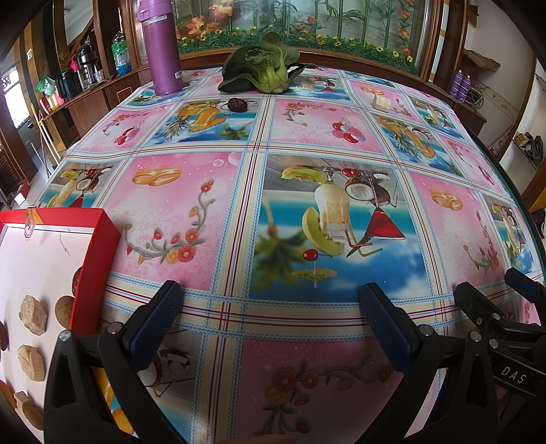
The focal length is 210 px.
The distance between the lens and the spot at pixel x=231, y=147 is 190 mm.
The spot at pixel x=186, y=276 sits 116 mm from the camera.
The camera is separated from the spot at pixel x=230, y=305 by 108 mm.
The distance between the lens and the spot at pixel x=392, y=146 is 207 mm.
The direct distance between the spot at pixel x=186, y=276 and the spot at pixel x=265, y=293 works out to 48 mm.
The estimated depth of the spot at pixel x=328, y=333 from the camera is 98 mm.
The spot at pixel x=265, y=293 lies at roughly 112 mm from the camera.
